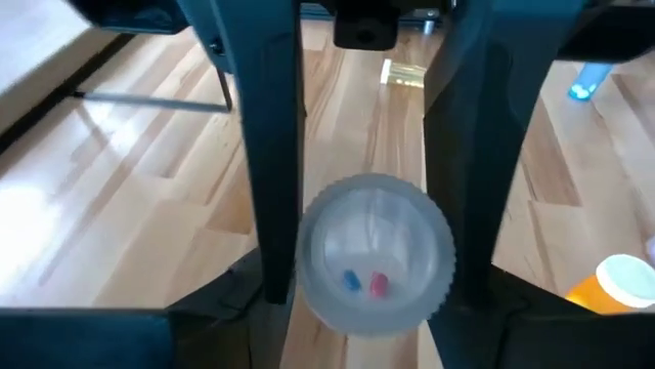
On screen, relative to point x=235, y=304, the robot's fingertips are higher.
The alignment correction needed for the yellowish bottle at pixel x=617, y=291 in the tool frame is 5.4 inches right and 2.1 inches down.
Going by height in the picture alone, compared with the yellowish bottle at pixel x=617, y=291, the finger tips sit higher.
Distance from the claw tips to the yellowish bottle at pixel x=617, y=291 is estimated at 6.1 inches.
